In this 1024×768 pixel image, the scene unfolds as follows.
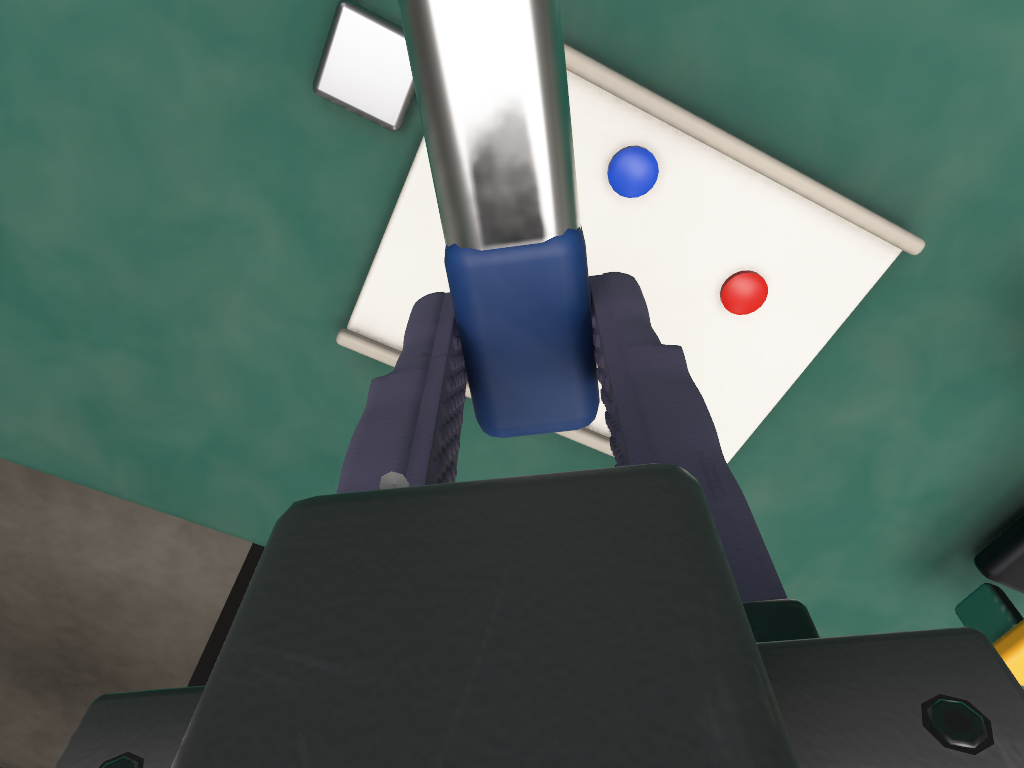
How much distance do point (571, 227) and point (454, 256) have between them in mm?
24

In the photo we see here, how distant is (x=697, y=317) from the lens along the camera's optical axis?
0.345 meters

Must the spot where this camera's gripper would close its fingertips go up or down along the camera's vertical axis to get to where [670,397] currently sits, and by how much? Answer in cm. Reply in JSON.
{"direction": "down", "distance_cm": 1.9}

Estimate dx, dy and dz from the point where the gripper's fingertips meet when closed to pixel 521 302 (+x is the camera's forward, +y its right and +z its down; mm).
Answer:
(-26, -2, 0)

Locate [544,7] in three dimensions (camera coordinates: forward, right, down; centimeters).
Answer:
(11.8, 0.5, -6.3)

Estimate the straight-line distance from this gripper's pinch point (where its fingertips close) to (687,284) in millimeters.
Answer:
188

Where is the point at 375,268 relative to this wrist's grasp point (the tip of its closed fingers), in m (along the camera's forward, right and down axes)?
(0.166, -0.068, -0.038)

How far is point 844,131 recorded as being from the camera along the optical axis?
30.7 centimetres

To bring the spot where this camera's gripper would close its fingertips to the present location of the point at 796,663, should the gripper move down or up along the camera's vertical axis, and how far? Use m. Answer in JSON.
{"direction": "down", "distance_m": 0.040}

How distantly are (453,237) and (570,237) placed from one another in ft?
0.075

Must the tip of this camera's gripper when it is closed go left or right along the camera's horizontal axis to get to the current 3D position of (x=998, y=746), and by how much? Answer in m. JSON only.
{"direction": "right", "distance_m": 0.032}

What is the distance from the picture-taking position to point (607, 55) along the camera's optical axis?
29.2 cm

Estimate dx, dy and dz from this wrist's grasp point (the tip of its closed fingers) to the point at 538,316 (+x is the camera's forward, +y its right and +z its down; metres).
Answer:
(-0.024, 0.002, 0.003)

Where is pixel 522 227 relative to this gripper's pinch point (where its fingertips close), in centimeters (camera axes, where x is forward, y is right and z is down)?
(-3.3, -0.2, -1.4)

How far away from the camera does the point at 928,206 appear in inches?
12.73

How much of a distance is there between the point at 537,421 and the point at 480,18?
8.1cm

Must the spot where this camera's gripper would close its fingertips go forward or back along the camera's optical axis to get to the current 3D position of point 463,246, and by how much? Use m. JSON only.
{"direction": "back", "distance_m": 0.030}

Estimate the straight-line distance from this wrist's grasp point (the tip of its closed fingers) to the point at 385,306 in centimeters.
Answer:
18.9

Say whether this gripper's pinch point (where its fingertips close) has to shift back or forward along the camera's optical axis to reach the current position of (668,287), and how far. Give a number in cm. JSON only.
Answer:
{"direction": "forward", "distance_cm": 16.9}

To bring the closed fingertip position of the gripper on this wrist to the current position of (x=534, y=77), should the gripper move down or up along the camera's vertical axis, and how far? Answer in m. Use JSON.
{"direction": "up", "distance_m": 0.037}
